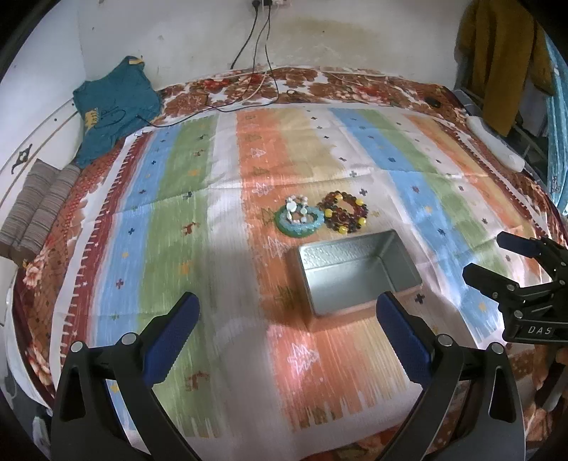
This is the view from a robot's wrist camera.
| camera range gap the point at [257, 325] over the point at [135, 335] | 7.3 inches |
| viewer distance to the point at [446, 290] | 10.9 inches |
| line length the point at [241, 289] to the point at [446, 290] | 12.5 inches |
| depth at the point at [241, 289] | 11.1 inches |
